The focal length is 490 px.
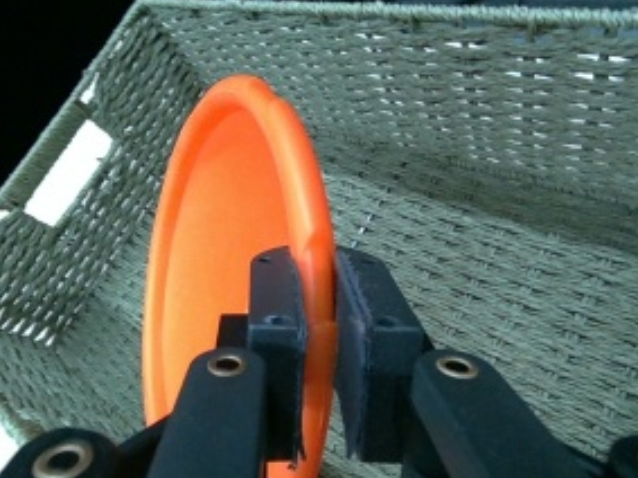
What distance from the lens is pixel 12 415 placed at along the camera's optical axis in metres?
0.220

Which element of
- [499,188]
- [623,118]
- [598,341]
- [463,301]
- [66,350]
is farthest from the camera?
[66,350]

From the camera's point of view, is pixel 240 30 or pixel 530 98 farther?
pixel 240 30

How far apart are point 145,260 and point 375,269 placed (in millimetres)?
324

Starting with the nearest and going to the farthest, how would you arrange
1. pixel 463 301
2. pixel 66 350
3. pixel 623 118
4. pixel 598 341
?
pixel 623 118, pixel 598 341, pixel 463 301, pixel 66 350

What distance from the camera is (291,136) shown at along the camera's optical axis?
0.387ft

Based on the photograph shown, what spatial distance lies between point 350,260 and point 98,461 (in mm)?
61

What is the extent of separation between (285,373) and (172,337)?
0.165m

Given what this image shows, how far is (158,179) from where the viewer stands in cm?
40.3

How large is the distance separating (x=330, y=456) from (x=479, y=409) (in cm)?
22.7

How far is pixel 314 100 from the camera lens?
0.340 meters

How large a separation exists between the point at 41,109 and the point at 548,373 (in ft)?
2.294

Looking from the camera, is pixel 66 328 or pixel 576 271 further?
pixel 66 328

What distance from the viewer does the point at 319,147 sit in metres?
0.369

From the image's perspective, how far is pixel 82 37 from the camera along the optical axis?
27.03 inches

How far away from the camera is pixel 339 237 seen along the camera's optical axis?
12.96 inches

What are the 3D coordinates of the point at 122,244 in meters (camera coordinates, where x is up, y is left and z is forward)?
(-0.005, 0.164, 0.395)

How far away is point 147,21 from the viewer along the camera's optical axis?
0.348 m

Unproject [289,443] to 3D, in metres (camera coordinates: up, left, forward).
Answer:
(-0.033, 0.005, 0.078)

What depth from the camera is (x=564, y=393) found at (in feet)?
0.802

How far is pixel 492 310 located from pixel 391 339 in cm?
21.5

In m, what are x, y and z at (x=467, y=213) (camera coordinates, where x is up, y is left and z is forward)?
(0.015, -0.087, 0.303)

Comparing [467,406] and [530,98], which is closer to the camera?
[467,406]
